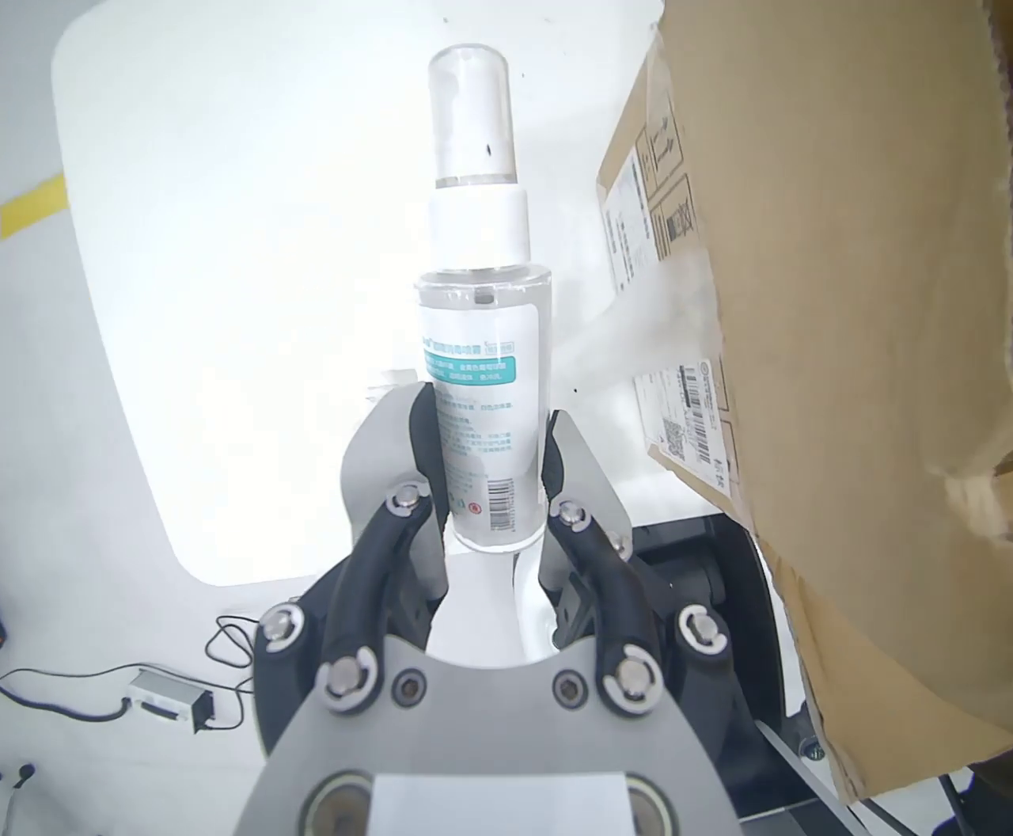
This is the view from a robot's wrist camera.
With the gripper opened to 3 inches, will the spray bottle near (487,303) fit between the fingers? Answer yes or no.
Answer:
Yes.
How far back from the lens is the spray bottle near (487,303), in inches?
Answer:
3.8 inches.
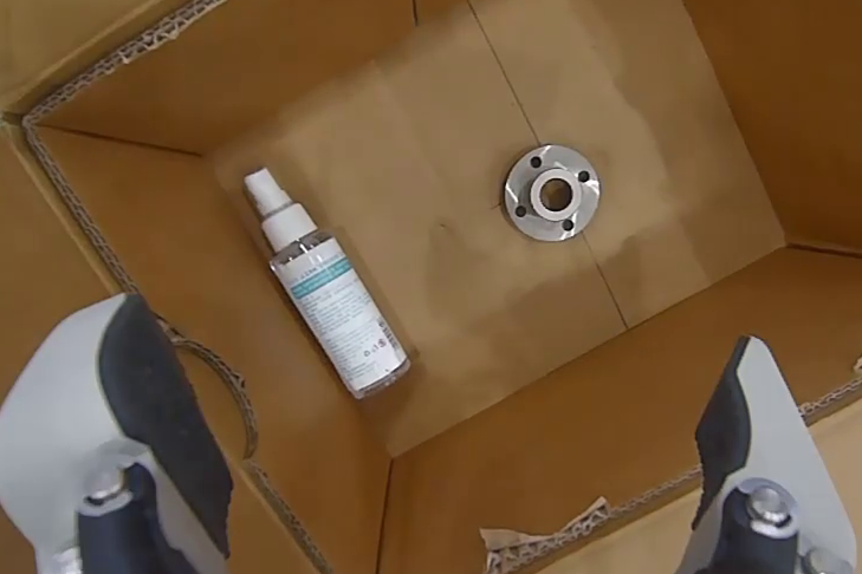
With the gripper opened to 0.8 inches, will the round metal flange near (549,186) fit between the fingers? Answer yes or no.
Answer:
No.
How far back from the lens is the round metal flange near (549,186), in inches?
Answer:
11.6 inches.
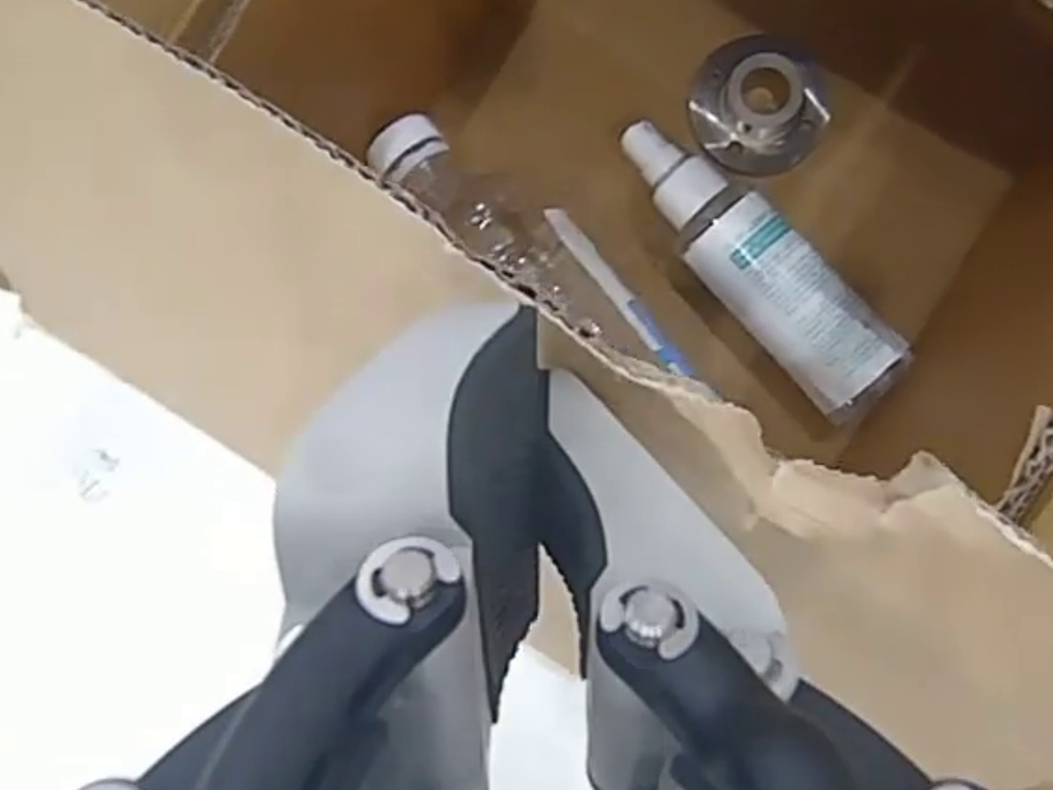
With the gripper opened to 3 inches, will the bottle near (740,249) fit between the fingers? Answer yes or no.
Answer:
Yes.
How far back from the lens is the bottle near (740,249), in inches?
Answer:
13.1 inches.
